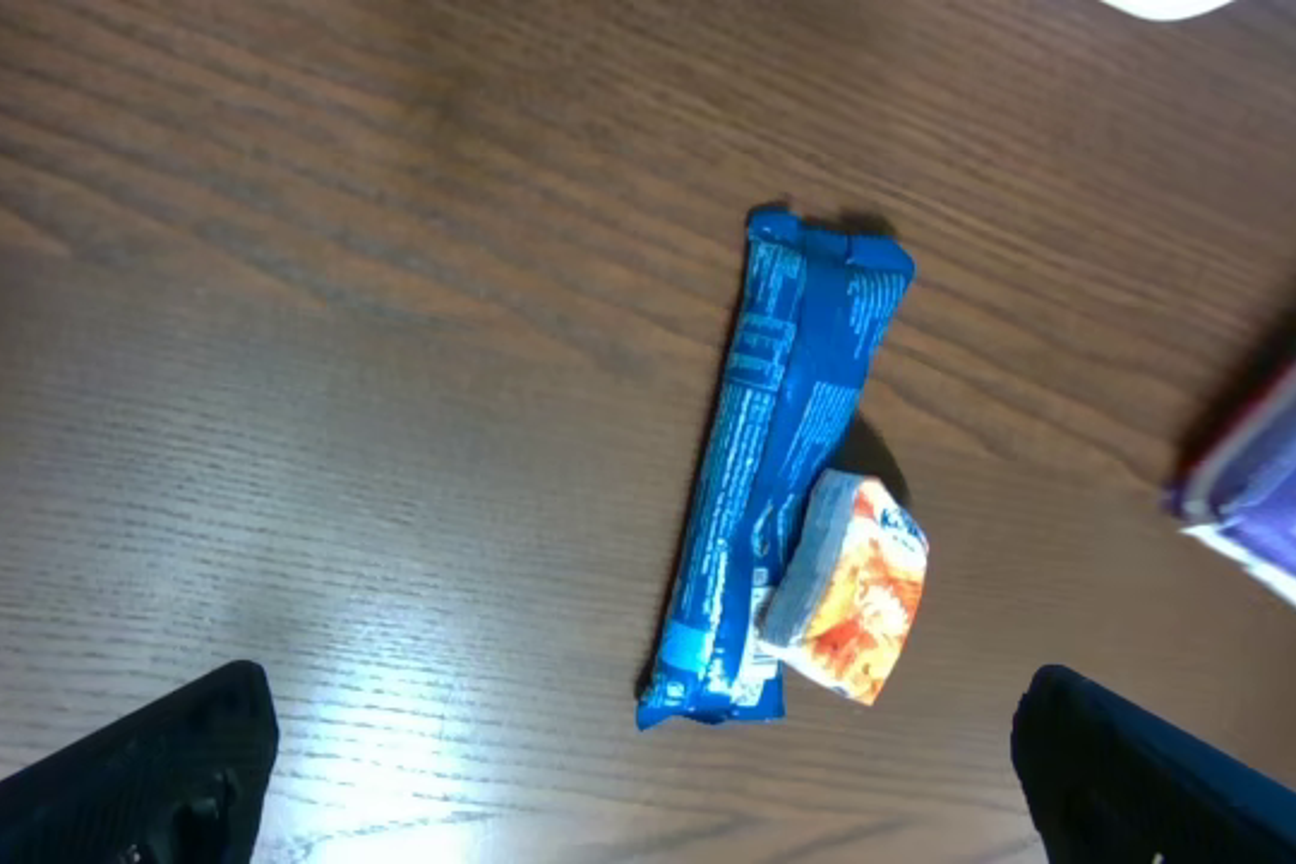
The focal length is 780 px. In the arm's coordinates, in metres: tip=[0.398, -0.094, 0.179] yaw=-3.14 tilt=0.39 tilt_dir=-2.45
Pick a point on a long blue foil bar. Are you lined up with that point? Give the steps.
Long blue foil bar: pixel (829, 277)
Where the gripper would land: (470, 420)
Gap right in the picture: about 0.121 m
Gap up in the picture: about 0.051 m
Picture right, in the arm's axes = (cos(yaw), sin(yaw)) = (cos(-3.14), sin(-3.14)) = (-1.000, -0.002)
Picture up, in the arm's axes = (-sin(yaw), cos(yaw)) = (0.002, -1.000)
Move = gap right * picture right + gap up * picture up = 0.121 * (-1.000, -0.002) + 0.051 * (0.002, -1.000) = (-0.121, -0.051) m
Target = tip + move = (0.398, -0.094) + (-0.121, -0.051) = (0.277, -0.145) m
Length of the move = sqrt((-0.121)^2 + (-0.051)^2) = 0.131 m
Lined up (within 0.02 m)? 0.131 >= 0.02, so no
